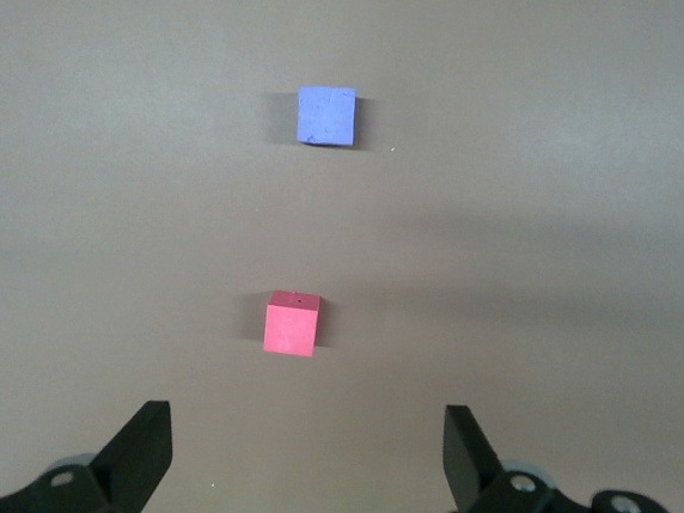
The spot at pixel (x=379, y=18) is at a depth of 53.6 centimeters.
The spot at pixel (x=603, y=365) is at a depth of 62.7 centimeters.
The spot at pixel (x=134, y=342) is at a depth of 62.2 centimeters.
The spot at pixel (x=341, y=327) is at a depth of 61.6 centimeters.
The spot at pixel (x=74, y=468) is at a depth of 10.8 centimeters.
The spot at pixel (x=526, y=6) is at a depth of 53.4 centimeters.
